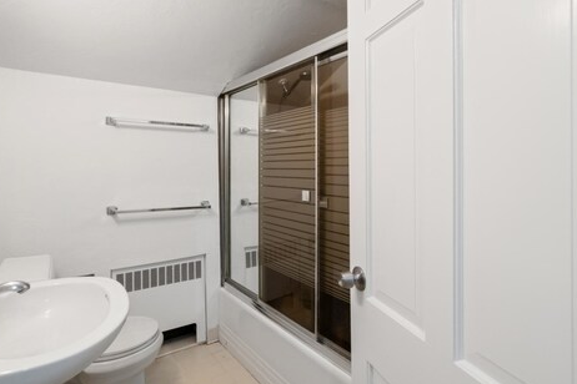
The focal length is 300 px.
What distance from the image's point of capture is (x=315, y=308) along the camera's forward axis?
5.15ft

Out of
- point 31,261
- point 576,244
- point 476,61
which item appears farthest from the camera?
point 31,261

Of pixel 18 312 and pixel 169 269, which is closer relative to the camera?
pixel 18 312

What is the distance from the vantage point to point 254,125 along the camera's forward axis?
2.07 m

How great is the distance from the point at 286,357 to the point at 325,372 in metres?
0.29

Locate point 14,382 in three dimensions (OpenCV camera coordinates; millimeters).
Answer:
(-530, 366, 539)

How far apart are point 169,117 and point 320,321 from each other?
1.58 metres

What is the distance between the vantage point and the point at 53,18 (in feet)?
4.29

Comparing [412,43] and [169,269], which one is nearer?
[412,43]

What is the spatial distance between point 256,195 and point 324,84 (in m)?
0.90

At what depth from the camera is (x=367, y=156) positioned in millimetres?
824

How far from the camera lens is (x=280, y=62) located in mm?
1708

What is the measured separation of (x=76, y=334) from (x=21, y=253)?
106 cm

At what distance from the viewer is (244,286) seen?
212 cm

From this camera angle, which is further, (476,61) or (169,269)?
(169,269)

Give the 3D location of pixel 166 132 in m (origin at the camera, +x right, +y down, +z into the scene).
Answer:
(-0.84, -0.41, 1.97)

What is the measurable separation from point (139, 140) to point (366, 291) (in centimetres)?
168

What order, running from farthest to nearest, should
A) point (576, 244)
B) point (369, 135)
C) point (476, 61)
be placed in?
1. point (369, 135)
2. point (476, 61)
3. point (576, 244)

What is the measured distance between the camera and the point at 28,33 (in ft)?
4.36

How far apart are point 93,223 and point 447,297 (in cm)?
189

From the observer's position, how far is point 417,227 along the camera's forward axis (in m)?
0.67

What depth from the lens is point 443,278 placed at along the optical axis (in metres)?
0.60

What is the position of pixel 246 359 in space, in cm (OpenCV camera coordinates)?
(-28, 105, 189)
